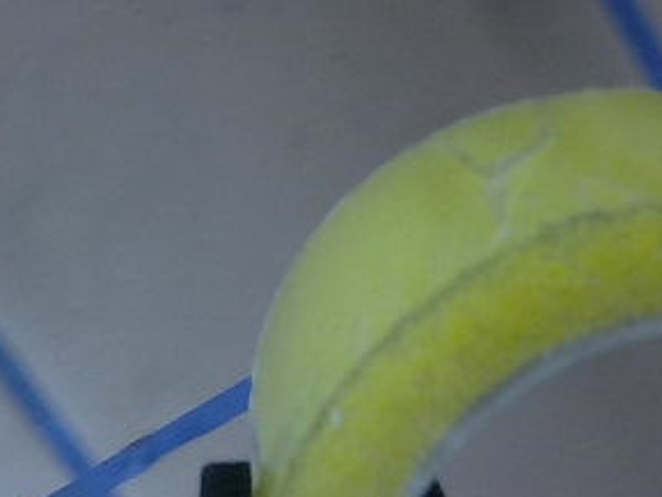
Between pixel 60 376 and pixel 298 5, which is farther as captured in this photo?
pixel 60 376

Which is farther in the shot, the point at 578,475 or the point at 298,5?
the point at 578,475

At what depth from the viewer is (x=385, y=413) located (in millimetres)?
131

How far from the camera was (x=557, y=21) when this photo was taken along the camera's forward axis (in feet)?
1.144

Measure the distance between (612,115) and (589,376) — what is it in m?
0.241

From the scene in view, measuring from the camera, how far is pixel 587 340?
0.131 m

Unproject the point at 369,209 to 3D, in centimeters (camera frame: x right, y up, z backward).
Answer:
(0.6, 0.6, -16.2)

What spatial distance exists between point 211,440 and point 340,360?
9.58 inches

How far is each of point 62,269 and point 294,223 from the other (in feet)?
0.258

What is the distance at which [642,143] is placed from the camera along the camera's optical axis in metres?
0.143

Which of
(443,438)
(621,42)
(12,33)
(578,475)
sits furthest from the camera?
(578,475)

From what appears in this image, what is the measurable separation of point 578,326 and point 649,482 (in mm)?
286

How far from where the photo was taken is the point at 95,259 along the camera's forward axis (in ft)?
1.152

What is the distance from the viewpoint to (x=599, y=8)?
0.349 meters

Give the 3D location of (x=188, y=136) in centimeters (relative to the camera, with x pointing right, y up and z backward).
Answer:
(-4.6, 3.7, -34.4)

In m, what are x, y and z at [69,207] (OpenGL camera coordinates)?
(-0.086, 0.013, -0.346)

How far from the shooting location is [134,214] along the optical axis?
0.349m

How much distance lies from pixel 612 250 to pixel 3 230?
26.0cm

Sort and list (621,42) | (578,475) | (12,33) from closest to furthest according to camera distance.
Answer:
(12,33)
(621,42)
(578,475)

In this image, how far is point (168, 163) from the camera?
0.346 meters

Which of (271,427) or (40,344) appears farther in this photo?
(40,344)

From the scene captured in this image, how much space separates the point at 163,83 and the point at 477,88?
0.337 ft

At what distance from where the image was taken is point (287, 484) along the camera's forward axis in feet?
0.448
